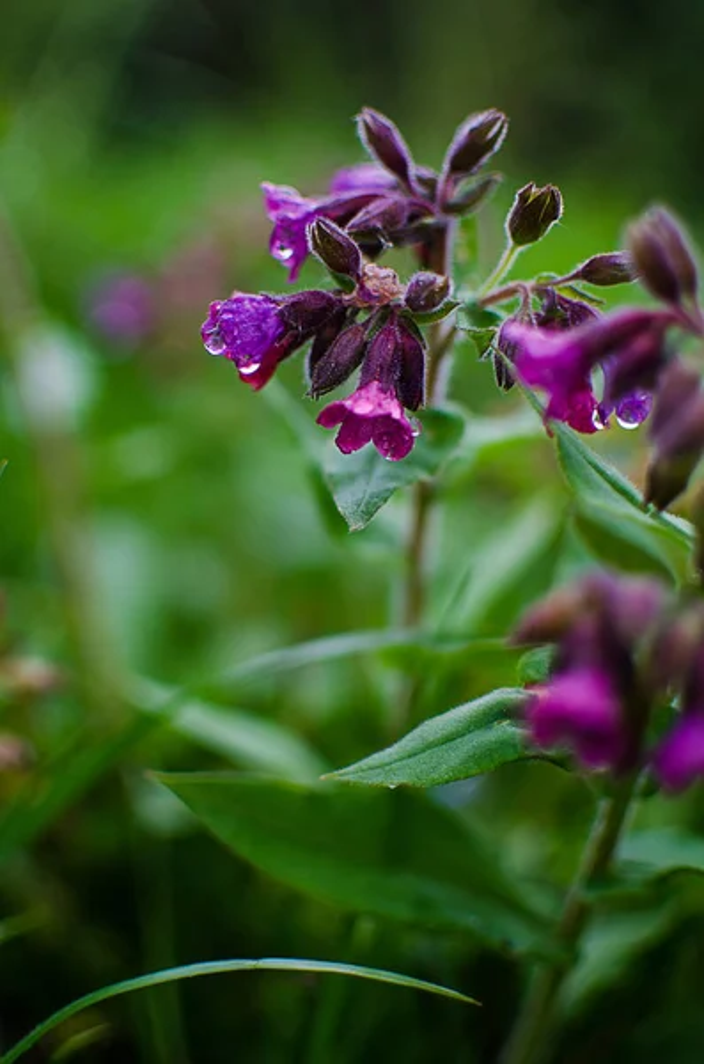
The direct distance between the purple flower at (584, 355) and the flower bell shape at (378, 399) works out to 1 inch.
The z-distance from the camera to the dark purple bud at (662, 256) is 7 inches.
